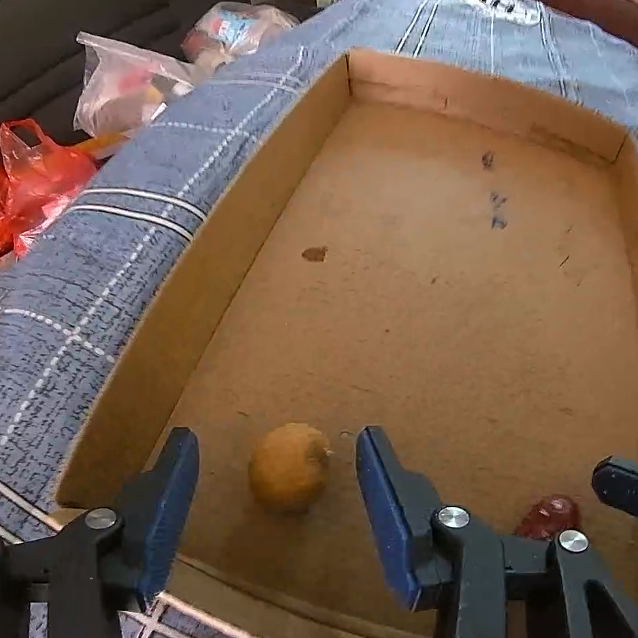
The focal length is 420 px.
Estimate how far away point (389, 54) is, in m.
0.23
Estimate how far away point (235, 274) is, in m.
0.17
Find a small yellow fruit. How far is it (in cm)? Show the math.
Position in the image: (287, 470)
Edges: (249, 464), (326, 471)
Span in the image = √((326 - 249)² + (471 - 464)²) = 77 px
Physical span ≈ 2.4 cm
Distance from the camera = focal length × physical span / span in the image = 420 × 2.4 / 77 = 13.1 cm
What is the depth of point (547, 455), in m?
0.13
